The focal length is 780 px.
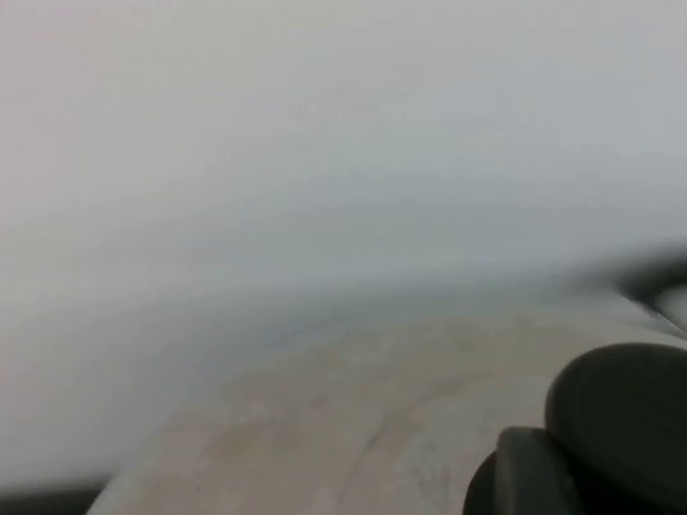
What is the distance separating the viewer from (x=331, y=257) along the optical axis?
0.390 metres

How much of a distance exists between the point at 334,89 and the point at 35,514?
344 millimetres

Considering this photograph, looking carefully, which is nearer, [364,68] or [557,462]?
[557,462]

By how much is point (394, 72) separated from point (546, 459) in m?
0.254

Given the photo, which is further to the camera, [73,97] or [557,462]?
[73,97]

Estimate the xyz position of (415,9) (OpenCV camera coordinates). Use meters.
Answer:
(0.028, -0.097, 0.315)

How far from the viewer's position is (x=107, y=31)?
30.8cm

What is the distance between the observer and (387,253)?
1.287 feet

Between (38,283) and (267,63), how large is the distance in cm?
16.1

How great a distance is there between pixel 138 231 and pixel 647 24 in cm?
23.8

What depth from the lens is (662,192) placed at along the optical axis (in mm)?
382

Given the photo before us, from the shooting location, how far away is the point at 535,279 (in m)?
0.414

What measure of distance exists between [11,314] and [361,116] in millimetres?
202

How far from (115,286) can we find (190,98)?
0.366 feet

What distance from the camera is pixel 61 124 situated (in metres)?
0.332

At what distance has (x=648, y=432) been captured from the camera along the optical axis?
0.104m

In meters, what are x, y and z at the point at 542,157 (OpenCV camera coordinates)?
(0.092, -0.046, 0.363)

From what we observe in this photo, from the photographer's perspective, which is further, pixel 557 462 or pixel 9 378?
pixel 9 378

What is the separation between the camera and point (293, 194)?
14.34 inches

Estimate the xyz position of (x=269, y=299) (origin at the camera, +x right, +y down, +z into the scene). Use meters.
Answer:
(-0.038, 0.021, 0.404)

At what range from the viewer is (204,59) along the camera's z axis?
1.045 feet
